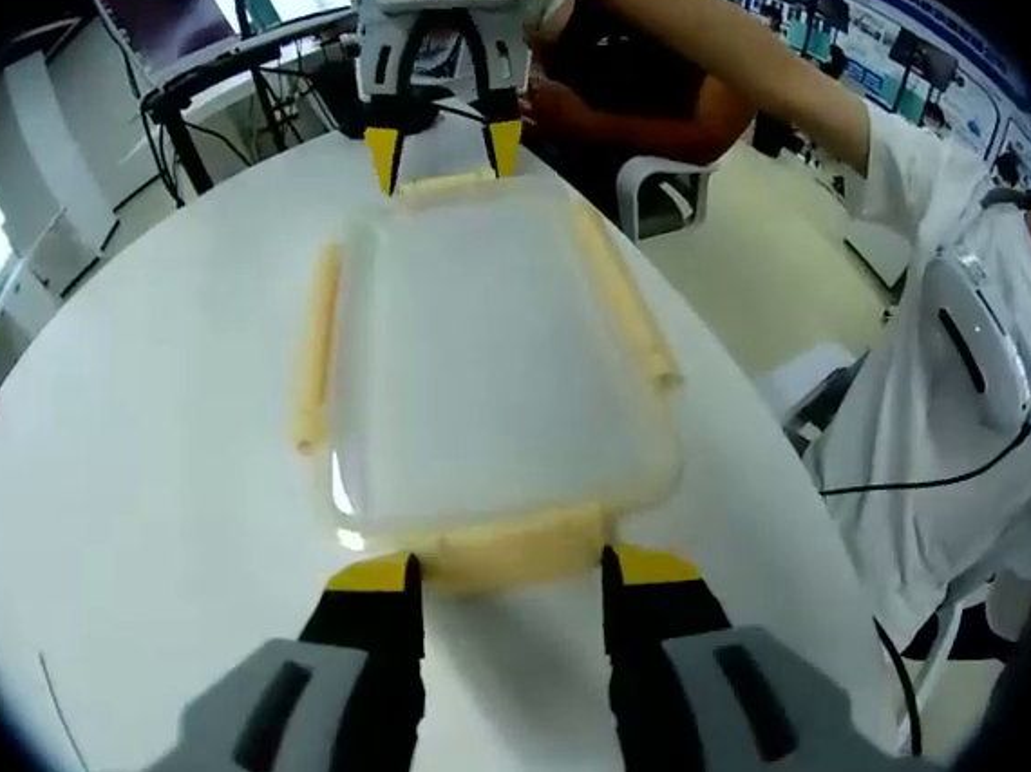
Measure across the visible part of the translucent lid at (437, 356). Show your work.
True size ≈ 13.6 cm
Edges: (329, 370), (624, 333)
Size in the image = √((624 - 329)² + (370 - 333)²) = 297 px
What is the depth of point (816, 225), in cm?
140.1
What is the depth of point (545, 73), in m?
0.551
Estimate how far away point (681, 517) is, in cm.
12.4
